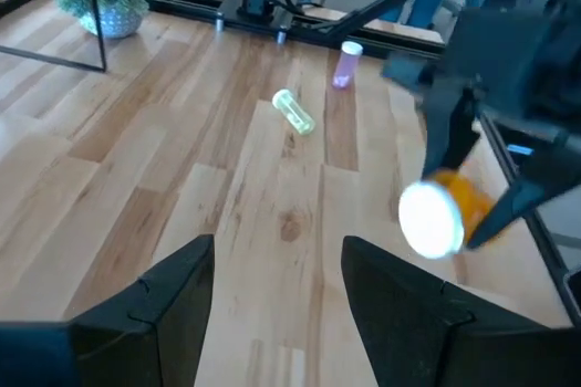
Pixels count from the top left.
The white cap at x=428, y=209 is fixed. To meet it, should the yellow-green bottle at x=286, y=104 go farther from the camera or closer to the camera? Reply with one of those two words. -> closer
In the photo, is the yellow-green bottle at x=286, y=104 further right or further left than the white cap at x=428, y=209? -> left
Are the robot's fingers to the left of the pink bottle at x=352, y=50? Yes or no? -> yes
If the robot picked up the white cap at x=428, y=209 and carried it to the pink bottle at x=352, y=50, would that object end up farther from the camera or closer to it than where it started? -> farther
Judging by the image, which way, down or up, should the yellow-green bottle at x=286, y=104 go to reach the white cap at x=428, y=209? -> down
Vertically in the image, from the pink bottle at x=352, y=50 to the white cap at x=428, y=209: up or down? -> down
